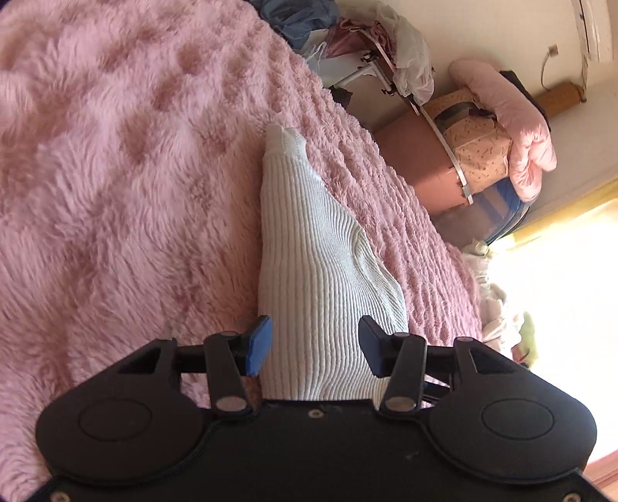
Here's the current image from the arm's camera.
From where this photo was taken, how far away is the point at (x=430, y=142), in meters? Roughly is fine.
~1.33 m.
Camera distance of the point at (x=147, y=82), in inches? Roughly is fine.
~7 in.
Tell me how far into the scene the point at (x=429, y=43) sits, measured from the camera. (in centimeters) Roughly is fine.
~119 cm.
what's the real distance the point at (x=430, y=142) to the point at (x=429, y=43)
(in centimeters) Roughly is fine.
~60 cm.
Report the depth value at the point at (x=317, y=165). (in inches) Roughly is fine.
~15 in.
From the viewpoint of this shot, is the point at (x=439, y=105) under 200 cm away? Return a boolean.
True
